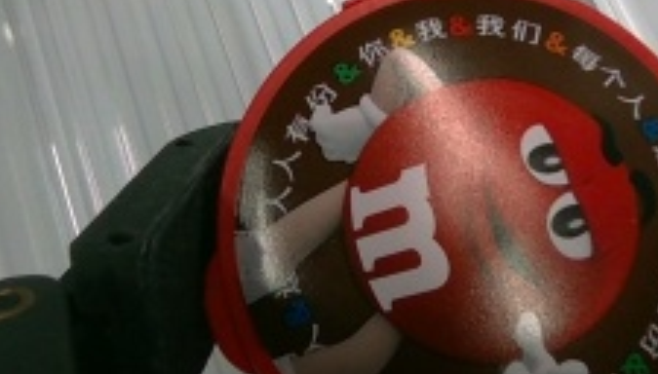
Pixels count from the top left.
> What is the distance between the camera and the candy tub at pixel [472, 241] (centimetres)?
about 7.5 centimetres
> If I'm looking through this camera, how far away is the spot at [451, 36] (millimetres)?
about 76 millimetres
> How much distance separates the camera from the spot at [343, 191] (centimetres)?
about 7.8 centimetres
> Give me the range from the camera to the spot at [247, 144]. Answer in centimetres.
about 8.0 centimetres
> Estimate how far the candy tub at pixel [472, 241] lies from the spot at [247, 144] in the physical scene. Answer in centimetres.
about 3.0 centimetres
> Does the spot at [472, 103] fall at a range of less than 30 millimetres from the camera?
no
